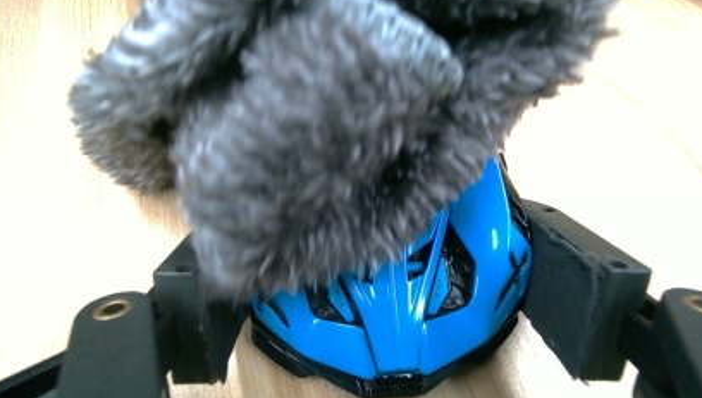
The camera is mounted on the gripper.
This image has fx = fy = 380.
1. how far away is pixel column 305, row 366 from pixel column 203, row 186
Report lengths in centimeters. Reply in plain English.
Somewhere around 4.2 cm.
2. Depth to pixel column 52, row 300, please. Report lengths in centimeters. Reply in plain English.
That's 10.1 cm.
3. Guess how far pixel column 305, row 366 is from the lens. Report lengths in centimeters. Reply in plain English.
Roughly 7.6 cm.
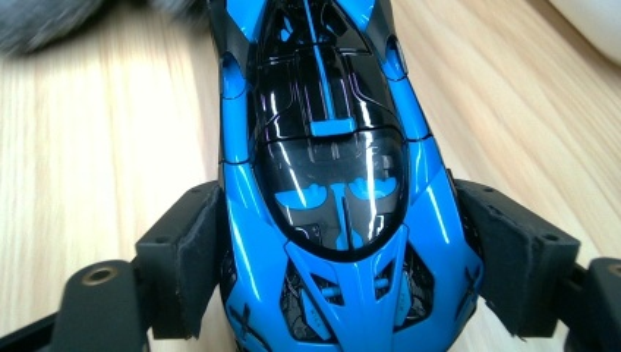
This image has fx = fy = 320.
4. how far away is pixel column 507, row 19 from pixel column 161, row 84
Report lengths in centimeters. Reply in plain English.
Somewhere around 16.1 cm.
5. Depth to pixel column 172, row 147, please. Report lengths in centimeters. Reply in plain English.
That's 12.2 cm.
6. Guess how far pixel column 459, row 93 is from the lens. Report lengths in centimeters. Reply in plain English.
Roughly 13.5 cm.
